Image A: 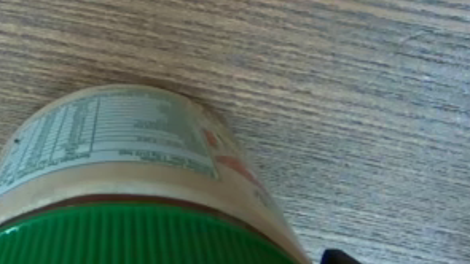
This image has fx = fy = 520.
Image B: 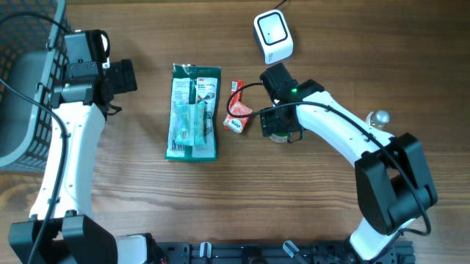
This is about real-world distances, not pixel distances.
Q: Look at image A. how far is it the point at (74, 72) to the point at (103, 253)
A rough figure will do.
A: 65 mm
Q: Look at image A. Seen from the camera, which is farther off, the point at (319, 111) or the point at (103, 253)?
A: the point at (319, 111)
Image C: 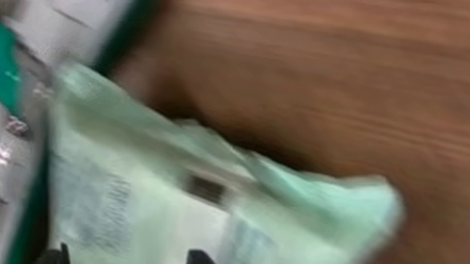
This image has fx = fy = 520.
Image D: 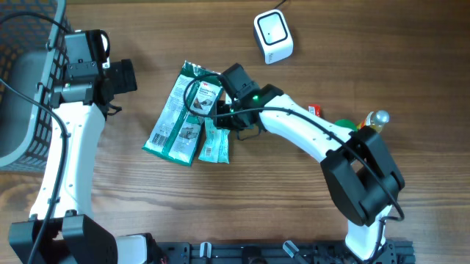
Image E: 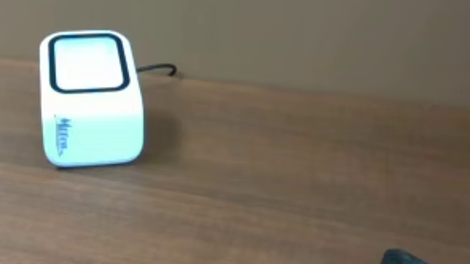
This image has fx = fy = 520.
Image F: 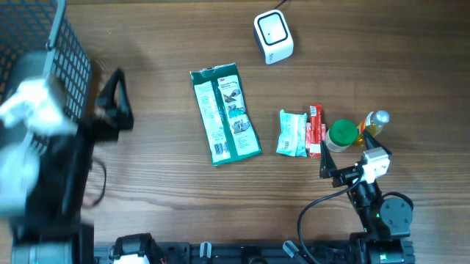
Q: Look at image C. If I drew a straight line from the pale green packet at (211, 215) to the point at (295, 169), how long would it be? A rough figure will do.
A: 35 mm
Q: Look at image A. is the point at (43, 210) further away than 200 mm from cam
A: no
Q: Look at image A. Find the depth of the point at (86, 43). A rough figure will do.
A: 118 mm
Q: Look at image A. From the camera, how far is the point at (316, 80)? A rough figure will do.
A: 133 mm
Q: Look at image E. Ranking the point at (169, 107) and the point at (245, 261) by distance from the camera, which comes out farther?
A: the point at (169, 107)
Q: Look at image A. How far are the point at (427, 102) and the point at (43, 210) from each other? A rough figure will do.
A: 103 mm
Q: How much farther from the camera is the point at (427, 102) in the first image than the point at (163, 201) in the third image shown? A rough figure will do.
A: 29 mm
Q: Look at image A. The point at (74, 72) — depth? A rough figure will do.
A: 120 mm
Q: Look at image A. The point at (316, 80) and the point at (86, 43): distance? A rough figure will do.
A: 57 mm
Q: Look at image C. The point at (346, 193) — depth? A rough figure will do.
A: 114 mm
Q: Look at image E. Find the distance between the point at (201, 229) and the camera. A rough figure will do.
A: 401 mm
